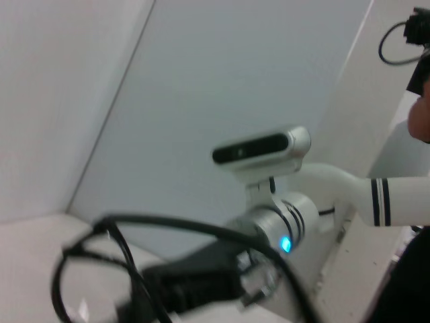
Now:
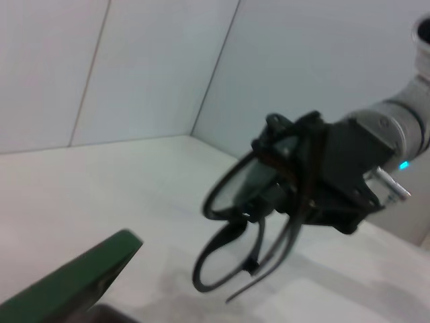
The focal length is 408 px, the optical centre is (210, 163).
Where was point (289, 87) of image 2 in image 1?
[175, 164]
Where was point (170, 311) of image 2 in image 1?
out of view
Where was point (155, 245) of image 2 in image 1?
out of view
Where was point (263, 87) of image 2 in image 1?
[148, 163]
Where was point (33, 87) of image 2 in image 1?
out of view
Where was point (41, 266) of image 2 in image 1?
out of view
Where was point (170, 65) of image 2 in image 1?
[40, 140]
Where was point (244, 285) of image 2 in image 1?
out of view
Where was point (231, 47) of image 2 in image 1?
[114, 120]
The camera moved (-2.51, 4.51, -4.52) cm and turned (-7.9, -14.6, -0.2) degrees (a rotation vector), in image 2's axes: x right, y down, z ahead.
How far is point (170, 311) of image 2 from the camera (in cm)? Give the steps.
In image 1: out of view, so can't triangulate
Depth ≈ 34.1 cm
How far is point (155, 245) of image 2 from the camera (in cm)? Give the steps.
In image 1: out of view, so can't triangulate
Depth ≈ 43.0 cm
